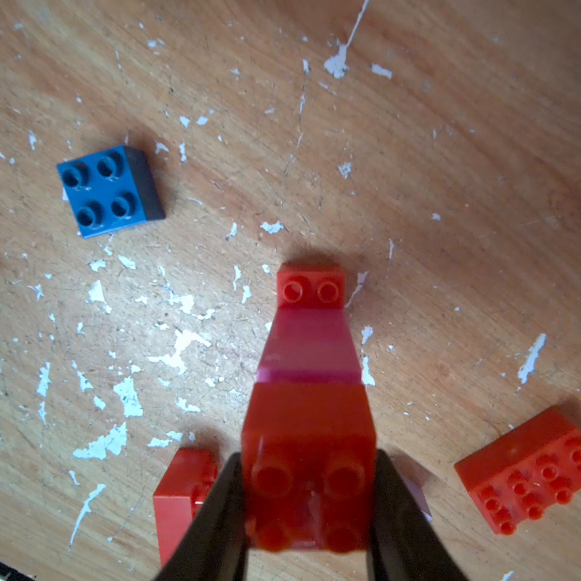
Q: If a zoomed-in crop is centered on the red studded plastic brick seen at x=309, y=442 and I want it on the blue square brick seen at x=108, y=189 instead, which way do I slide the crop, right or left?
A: left
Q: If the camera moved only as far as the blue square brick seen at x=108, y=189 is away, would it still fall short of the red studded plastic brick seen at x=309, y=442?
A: no
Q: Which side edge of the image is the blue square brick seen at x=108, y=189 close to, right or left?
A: left
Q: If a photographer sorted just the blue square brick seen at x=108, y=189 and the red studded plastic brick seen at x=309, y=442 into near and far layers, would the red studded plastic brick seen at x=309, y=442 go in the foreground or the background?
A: the foreground
